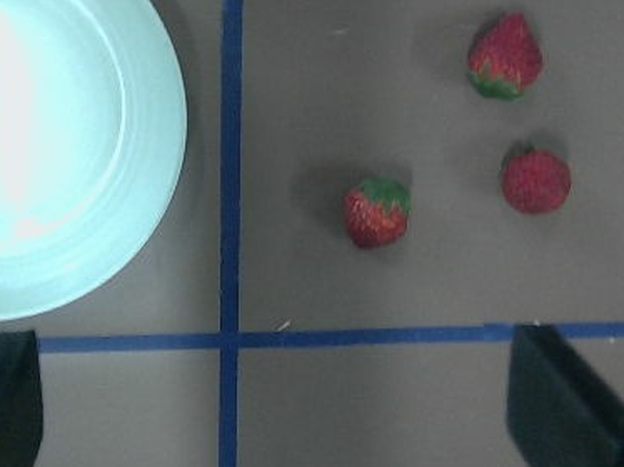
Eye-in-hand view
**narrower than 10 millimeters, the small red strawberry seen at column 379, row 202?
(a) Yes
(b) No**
b

